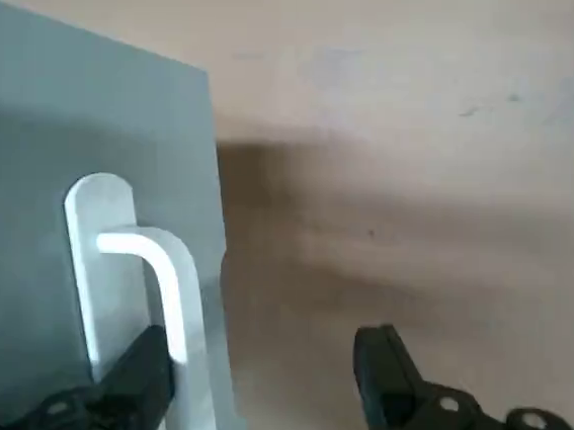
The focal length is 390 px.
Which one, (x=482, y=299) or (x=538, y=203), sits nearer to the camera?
(x=538, y=203)

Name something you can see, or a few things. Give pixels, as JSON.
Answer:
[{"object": "white handle", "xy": [170, 266]}]

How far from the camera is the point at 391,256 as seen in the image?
0.36 meters

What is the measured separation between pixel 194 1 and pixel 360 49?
17.5cm

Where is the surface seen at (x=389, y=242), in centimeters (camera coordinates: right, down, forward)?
(9.5, 2.5, 36.0)

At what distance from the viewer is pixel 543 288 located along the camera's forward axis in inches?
12.63

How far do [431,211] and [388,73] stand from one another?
127 millimetres

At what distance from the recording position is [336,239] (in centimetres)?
37.7

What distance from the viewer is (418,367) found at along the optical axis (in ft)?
1.22

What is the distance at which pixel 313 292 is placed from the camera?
0.40 m

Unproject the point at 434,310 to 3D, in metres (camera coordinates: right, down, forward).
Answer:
(0.136, 0.087, 0.356)

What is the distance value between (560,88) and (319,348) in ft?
1.03

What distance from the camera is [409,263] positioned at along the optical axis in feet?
1.17

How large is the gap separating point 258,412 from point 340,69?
376 mm

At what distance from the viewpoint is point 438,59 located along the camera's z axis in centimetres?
31.9

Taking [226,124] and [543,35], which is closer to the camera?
[543,35]

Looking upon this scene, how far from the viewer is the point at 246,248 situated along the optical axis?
1.356 ft
